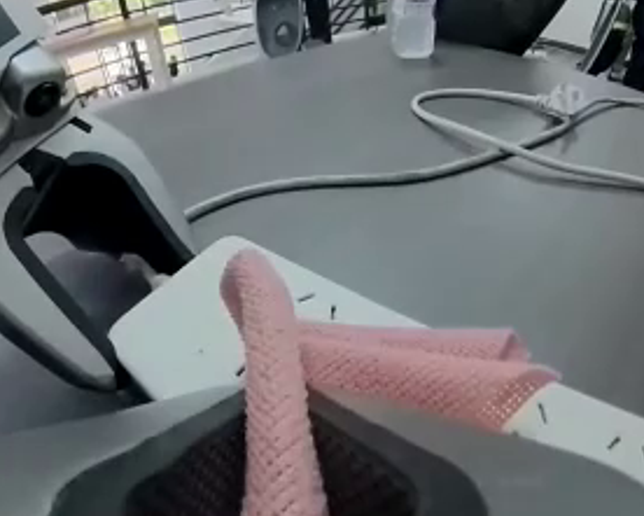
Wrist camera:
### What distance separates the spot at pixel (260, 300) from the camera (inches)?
4.3 inches from the camera.

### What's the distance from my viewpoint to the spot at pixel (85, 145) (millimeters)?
That's 144 millimeters.

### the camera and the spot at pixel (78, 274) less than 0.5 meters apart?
Yes.

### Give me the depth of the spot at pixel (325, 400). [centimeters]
Maybe 9.3 centimeters.

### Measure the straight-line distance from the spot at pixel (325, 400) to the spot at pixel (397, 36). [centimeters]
The distance is about 60.4 centimeters.

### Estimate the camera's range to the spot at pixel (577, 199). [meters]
The camera is 0.240 meters from the spot at pixel (577, 199).

